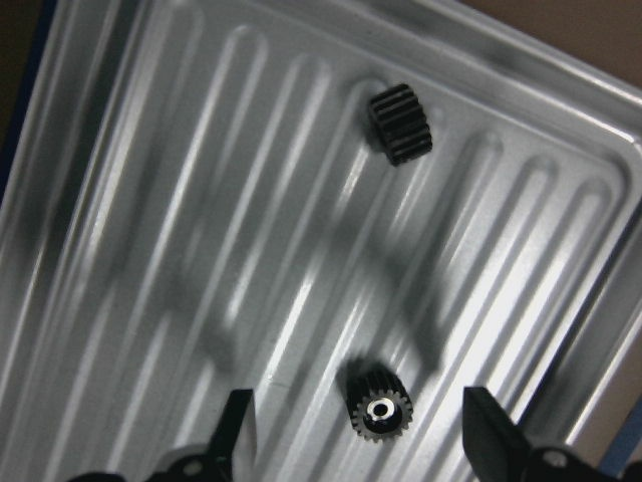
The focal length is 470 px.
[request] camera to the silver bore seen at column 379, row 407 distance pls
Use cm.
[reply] About 16.1 cm.
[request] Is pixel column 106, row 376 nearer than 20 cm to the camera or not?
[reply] Yep.
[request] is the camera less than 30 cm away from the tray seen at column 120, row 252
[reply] Yep.
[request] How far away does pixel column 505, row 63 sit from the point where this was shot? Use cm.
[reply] About 14.2 cm.
